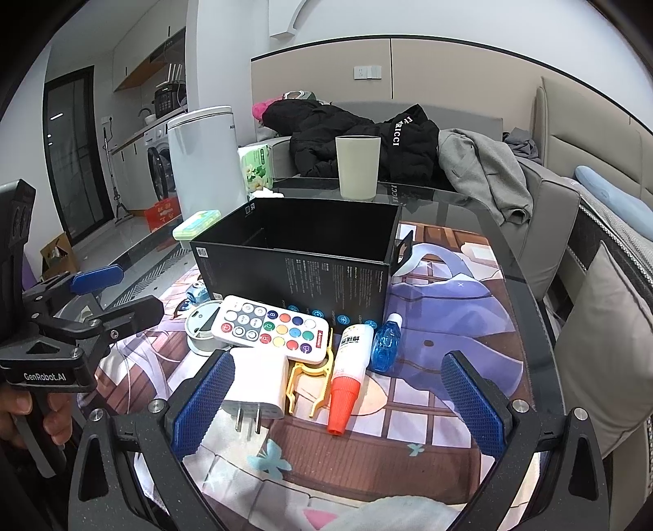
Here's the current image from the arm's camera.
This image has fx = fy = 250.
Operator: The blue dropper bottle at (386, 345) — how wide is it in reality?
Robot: 1.8 cm
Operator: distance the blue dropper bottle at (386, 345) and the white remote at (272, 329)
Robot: 8.3 cm
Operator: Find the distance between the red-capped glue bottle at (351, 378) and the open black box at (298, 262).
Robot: 8.6 cm
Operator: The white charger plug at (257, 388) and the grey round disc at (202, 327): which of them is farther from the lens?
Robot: the grey round disc
